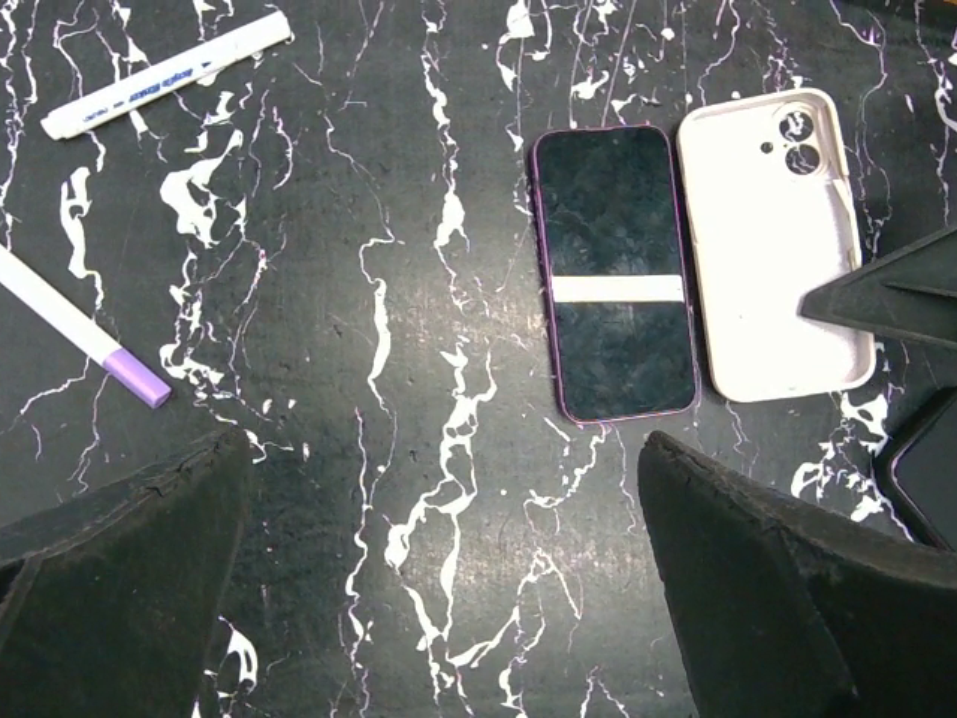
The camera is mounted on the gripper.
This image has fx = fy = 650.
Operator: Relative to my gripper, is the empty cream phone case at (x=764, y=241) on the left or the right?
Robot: The lateral correction needed for the empty cream phone case at (x=764, y=241) is to the right.
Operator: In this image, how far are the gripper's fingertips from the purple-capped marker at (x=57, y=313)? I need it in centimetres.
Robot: The purple-capped marker at (x=57, y=313) lies roughly 23.3 centimetres from the fingertips.
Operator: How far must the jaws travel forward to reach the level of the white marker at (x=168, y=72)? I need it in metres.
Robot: Along where the gripper points, the separation between its tips and the white marker at (x=168, y=72) is 0.218 metres.
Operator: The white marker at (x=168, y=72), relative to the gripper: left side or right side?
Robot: To grasp the white marker at (x=168, y=72), the jaws have to slide left.
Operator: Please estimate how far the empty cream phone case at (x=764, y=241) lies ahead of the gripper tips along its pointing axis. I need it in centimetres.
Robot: The approach-axis offset between the TCP and the empty cream phone case at (x=764, y=241) is 18.4 centimetres.
